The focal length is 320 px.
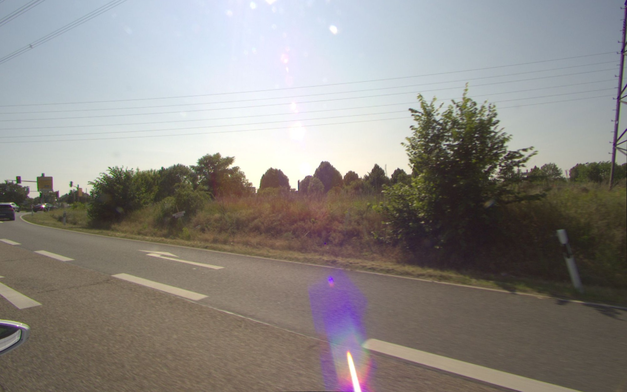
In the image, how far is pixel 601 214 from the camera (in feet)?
26.2

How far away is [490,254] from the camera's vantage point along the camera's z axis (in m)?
8.37

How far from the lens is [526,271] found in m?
7.30

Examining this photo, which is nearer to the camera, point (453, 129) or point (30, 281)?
point (30, 281)

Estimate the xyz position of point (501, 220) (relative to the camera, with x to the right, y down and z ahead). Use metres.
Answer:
(4.68, 0.45, 8.01)

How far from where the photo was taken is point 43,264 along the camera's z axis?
8.06 meters

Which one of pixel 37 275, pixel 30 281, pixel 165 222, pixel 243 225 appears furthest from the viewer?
pixel 165 222

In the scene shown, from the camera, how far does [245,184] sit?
6606 cm

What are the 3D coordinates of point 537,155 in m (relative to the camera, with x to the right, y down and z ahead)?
(5.41, -1.09, 7.77)

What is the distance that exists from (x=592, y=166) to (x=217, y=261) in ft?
325

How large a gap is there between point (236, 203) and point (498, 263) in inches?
594

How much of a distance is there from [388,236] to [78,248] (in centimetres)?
1053

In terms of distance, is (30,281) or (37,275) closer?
(30,281)

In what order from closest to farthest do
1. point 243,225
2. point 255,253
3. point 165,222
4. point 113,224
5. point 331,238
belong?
point 255,253, point 331,238, point 243,225, point 165,222, point 113,224

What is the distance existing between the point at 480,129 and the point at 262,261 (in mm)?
6651

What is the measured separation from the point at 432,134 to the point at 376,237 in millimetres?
3547

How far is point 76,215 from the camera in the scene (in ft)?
88.3

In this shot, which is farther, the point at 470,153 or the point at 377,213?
the point at 377,213

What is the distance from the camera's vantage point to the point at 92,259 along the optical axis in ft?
28.6

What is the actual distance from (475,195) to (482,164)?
5.91 ft

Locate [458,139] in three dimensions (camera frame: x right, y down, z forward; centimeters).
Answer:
(393, -163, 870)

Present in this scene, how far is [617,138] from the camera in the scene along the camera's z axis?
1987 cm

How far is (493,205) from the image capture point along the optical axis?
8.25 m
